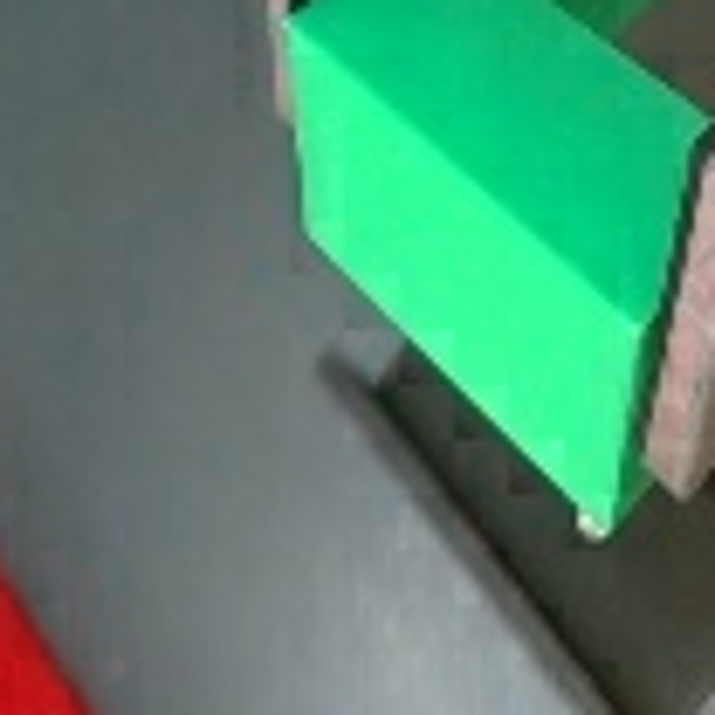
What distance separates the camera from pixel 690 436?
0.422ft

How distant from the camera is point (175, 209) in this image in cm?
38.0

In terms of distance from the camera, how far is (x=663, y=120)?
0.146 metres

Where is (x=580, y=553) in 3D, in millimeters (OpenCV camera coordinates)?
(66, 43, 310)

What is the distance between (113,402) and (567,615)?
0.165 meters

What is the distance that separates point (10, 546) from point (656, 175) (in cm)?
29.6

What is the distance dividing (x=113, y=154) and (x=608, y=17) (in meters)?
0.235

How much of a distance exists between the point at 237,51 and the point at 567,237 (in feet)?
0.870

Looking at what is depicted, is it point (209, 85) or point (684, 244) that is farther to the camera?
point (209, 85)

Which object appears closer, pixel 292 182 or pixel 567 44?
pixel 567 44

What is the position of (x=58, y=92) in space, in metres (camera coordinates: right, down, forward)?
(-0.108, -0.072, 0.403)

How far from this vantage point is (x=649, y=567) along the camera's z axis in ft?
0.995

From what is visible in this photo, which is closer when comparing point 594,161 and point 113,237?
point 594,161

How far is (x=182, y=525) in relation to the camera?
360mm

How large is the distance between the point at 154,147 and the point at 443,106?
253 millimetres

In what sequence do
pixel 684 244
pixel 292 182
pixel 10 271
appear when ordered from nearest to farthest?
pixel 684 244, pixel 292 182, pixel 10 271

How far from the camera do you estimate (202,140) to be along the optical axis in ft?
1.250

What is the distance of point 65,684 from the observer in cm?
36.0

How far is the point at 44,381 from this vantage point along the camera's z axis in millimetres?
386

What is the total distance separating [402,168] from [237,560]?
0.216 meters

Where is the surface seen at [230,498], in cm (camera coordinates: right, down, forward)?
(-4.1, 3.5, 35.6)

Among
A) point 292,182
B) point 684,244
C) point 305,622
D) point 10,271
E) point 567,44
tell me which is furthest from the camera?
point 10,271

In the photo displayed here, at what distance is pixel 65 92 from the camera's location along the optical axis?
402 mm
